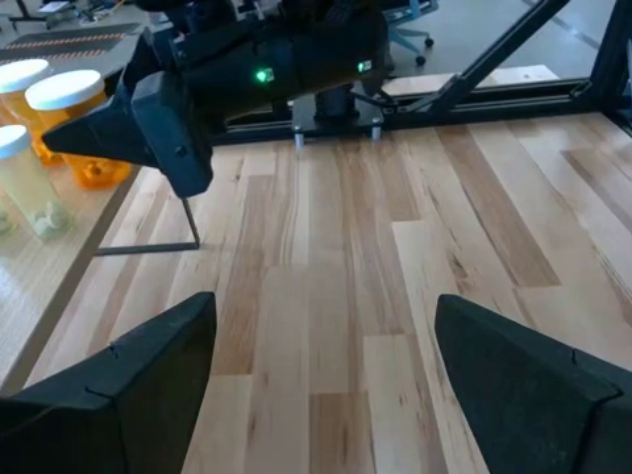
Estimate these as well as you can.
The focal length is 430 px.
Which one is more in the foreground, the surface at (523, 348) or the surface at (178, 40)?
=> the surface at (523, 348)
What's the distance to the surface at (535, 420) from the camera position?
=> roughly 7.2 cm
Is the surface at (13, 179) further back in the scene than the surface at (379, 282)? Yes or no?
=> no
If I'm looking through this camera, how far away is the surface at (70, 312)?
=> roughly 39.2 cm
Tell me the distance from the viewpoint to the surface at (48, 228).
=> roughly 24.2 cm
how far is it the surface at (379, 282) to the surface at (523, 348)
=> roughly 31.6 cm
